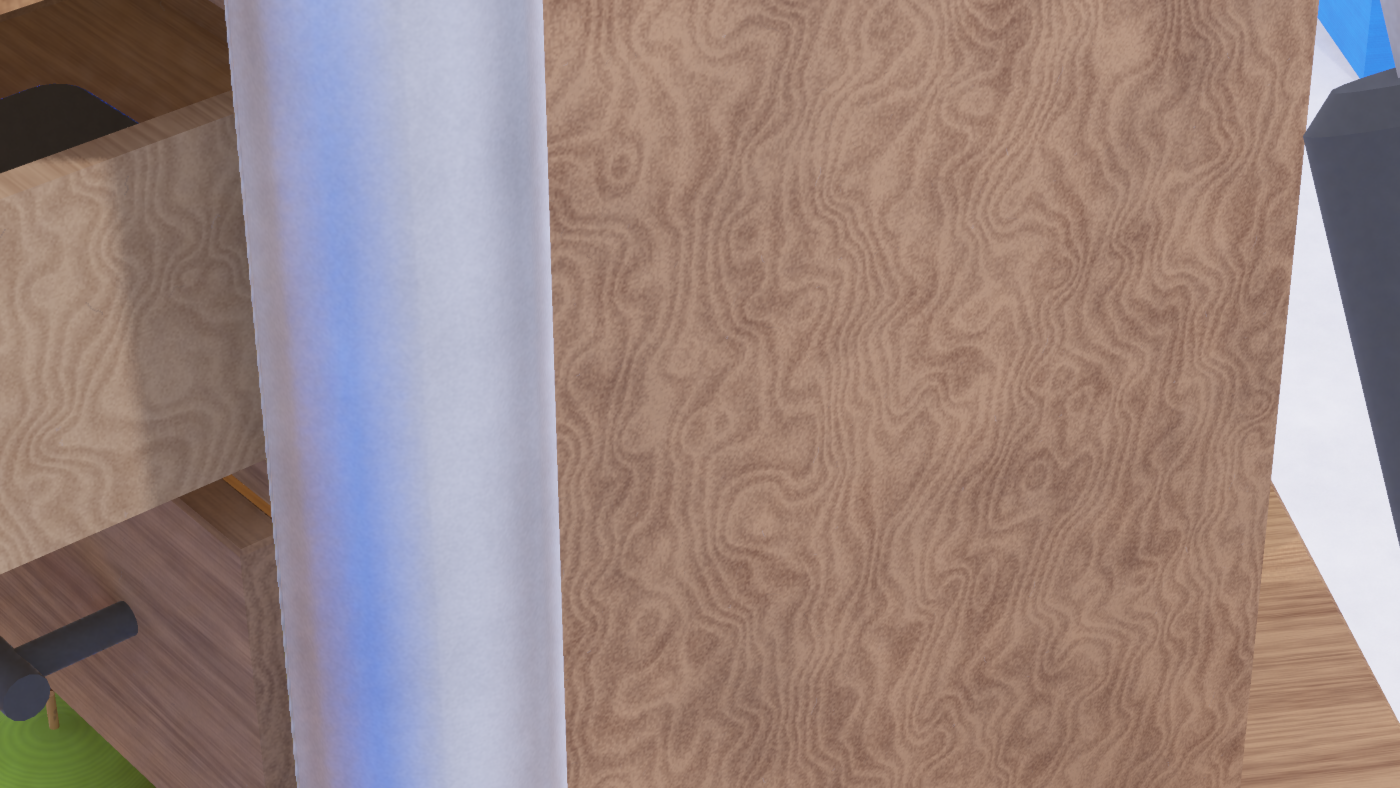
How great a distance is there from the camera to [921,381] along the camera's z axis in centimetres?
71.3

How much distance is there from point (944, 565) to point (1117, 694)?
92 millimetres

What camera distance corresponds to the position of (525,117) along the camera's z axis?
485mm

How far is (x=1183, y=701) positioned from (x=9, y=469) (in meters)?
0.355

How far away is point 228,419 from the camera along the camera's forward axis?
2.041 feet

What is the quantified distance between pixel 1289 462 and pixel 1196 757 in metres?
1.303

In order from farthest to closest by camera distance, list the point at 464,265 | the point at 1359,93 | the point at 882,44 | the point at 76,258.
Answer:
1. the point at 882,44
2. the point at 76,258
3. the point at 464,265
4. the point at 1359,93

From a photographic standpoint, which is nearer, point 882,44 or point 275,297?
point 275,297

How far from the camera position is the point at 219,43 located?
0.773 meters

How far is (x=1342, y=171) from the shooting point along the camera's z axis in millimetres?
265

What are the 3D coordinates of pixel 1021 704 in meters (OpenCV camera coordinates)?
(0.078, 0.075, 0.791)

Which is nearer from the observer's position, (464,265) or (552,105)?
(464,265)

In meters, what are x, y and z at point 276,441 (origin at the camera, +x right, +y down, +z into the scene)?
(-0.067, 0.007, 0.516)

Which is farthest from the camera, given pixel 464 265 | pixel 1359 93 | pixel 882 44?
pixel 882 44

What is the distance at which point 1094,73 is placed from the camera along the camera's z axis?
0.706m

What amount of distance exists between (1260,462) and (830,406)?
0.162 meters

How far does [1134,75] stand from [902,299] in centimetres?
7.4

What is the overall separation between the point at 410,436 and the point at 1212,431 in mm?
338

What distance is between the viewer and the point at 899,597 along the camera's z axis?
741 mm

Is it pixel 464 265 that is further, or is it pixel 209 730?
pixel 209 730

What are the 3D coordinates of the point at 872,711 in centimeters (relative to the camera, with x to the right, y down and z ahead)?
(4.0, 7.3, 75.3)

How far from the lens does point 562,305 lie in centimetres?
63.1

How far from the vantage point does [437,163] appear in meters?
0.477
